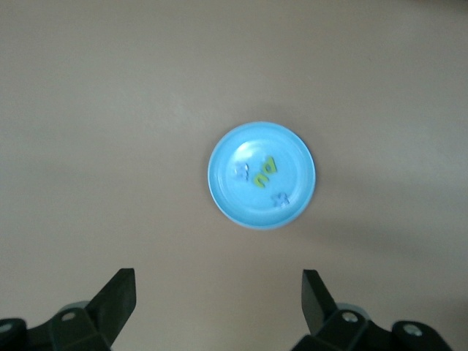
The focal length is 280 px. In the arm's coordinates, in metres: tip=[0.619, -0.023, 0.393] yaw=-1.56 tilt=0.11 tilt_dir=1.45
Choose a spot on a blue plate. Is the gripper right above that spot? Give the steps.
Blue plate: at (260, 167)
Going straight down, the gripper lands at: (253, 195)
Offset right in the image ≈ 0.015 m
Offset up in the image ≈ 0.054 m
Image right, in the arm's axes = (cos(yaw), sin(yaw)) = (cos(-1.56), sin(-1.56)) = (0.011, -1.000)
Image up, in the arm's axes = (-sin(yaw), cos(yaw)) = (1.000, 0.011)
Move = offset right * image right + offset up * image up = 0.015 * (0.011, -1.000) + 0.054 * (1.000, 0.011) = (0.054, -0.014) m
Target = tip + move = (0.619, -0.023) + (0.054, -0.014) = (0.673, -0.037) m
Distance to move = sqrt(0.054^2 + (-0.014)^2) = 0.056 m
Lined up (within 0.02 m)? 0.056 >= 0.02, so no
